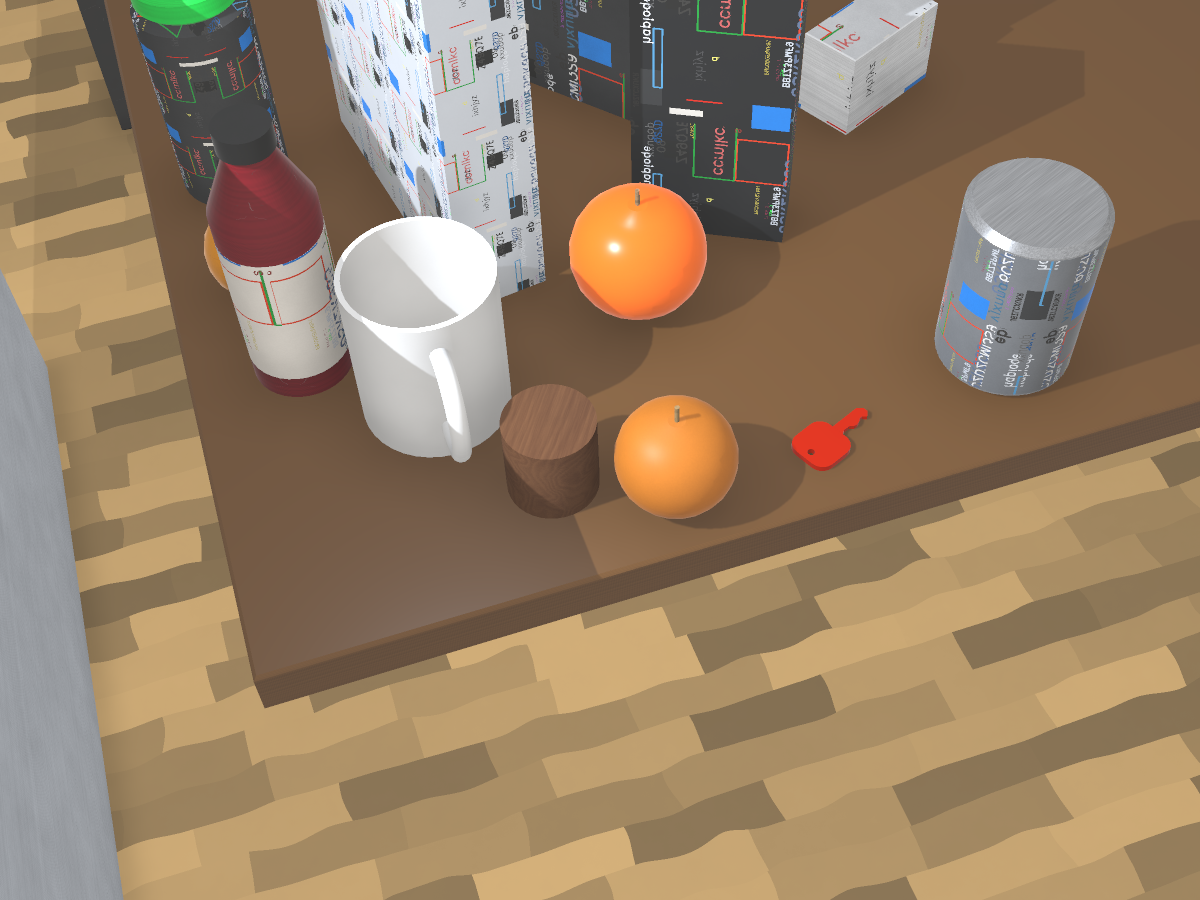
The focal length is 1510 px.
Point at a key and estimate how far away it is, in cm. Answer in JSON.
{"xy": [826, 441], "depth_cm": 79.9}
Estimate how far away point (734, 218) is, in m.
0.888
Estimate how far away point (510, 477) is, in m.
0.768
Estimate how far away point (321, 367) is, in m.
0.820
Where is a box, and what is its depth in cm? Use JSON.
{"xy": [865, 59], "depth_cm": 91.7}
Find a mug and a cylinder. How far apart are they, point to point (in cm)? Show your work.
Mug: at (428, 360), depth ≈ 74.4 cm
Cylinder: at (550, 450), depth ≈ 74.1 cm
Difference across the image ≈ 7.5 cm
Depth difference = 74.4 - 74.1 = 0.3 cm
Total distance = √(difference across the image² + depth difference²) = √(7.5² + 0.3²) = 7.5 cm
